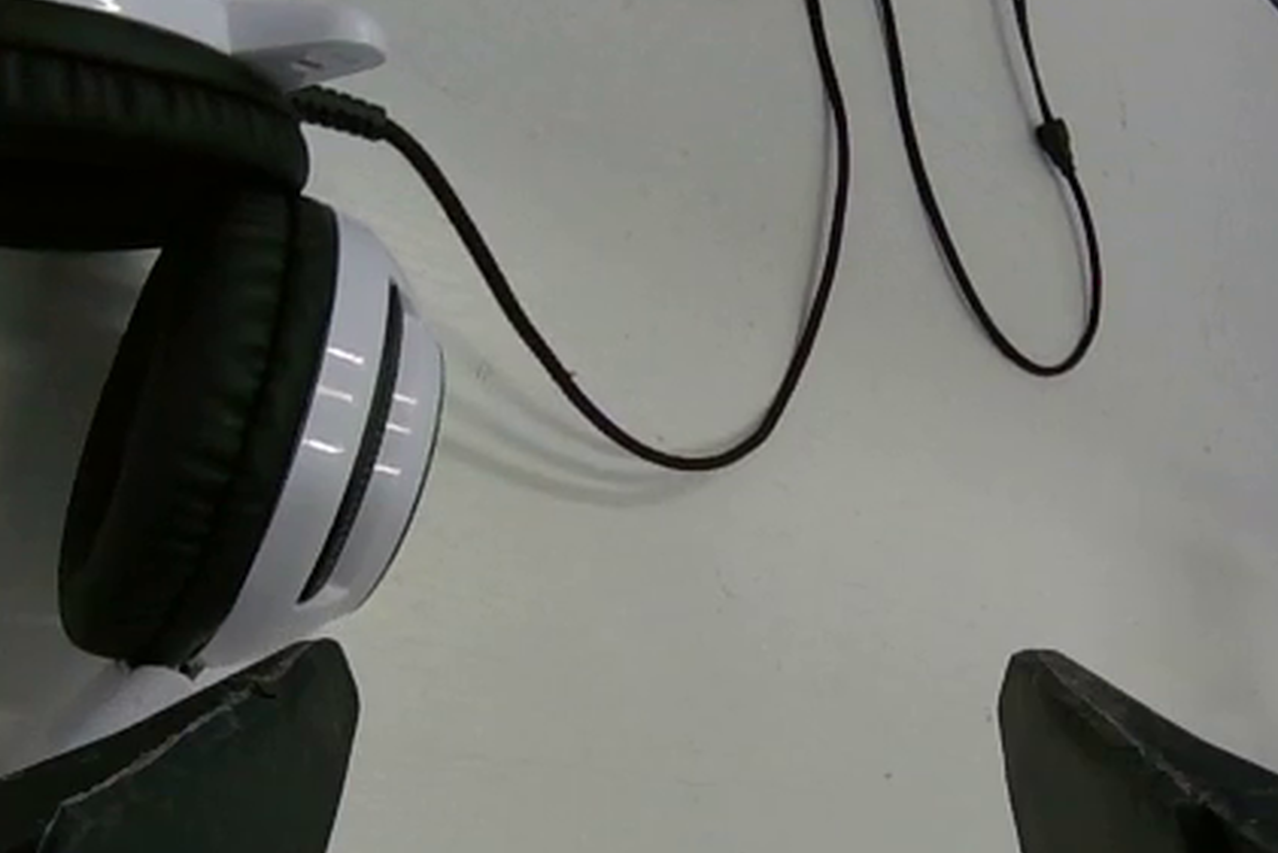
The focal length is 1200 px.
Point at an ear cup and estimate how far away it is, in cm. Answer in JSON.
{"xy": [207, 393], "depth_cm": 20.1}
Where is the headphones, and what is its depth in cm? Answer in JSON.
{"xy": [13, 65], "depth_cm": 18.6}
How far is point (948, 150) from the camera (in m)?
0.524
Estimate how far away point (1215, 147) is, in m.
0.721
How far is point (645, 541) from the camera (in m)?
0.380
